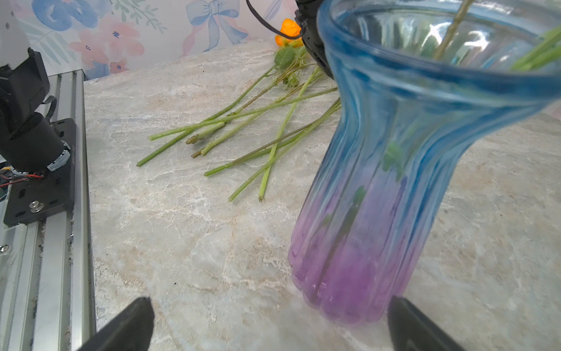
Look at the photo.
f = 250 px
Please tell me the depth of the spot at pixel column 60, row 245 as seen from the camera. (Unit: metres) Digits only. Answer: 0.277
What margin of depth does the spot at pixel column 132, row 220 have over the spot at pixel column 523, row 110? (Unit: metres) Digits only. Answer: 0.219
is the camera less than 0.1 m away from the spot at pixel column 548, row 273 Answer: no
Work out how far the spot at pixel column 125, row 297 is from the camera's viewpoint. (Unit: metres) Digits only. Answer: 0.241
